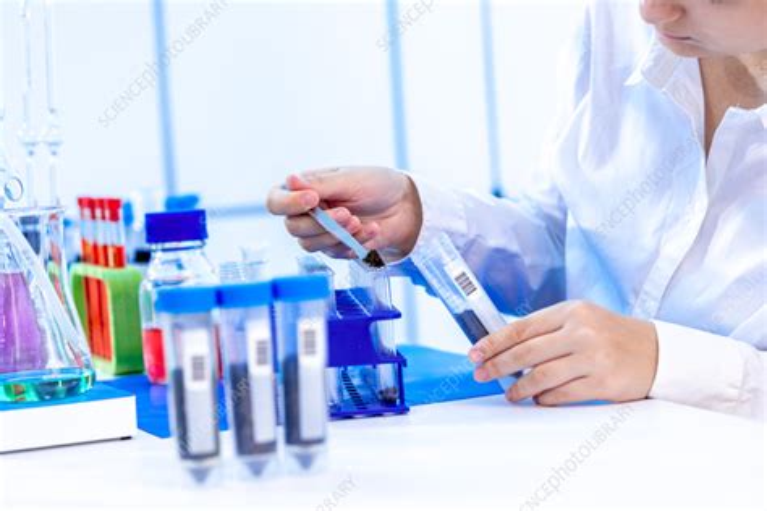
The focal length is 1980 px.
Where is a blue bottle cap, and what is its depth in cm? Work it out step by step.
Position in the image: (177, 227)
Edges: (146, 228), (206, 223)
Span in the image = √((206 − 146)² + (228 − 223)²) = 60 px
Real span ≈ 4.8 cm
Distance from the camera = focal length × real span / span in the image = 1980 × 4.8 / 60 = 158.4 cm
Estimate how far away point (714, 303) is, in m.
1.618
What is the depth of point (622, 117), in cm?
172.2
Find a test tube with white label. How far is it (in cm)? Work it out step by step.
Position in the image: (191, 374)
Edges: (185, 287), (201, 482)
Span in the image = √((201 − 185)² + (482 − 287)²) = 196 px
Real span ≈ 12.2 cm
Distance from the camera = focal length × real span / span in the image = 1980 × 12.2 / 196 = 123.2 cm
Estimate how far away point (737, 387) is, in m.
1.508
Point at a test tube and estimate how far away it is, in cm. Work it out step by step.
Position in the image: (303, 364)
Edges: (301, 275), (306, 469)
Span in the image = √((306 − 301)² + (469 − 275)²) = 194 px
Real span ≈ 12.3 cm
Distance from the camera = focal length × real span / span in the image = 1980 × 12.3 / 194 = 125.5 cm
